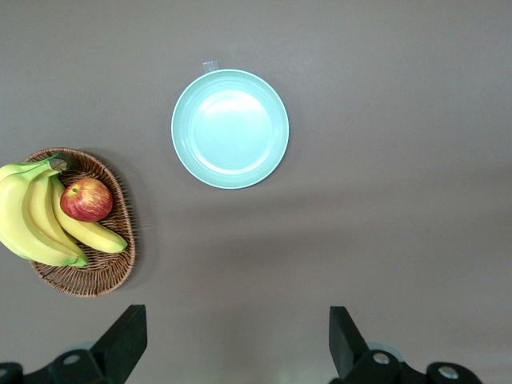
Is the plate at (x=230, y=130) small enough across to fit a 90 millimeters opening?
Nope
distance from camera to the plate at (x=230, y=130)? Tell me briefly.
Around 535 millimeters.
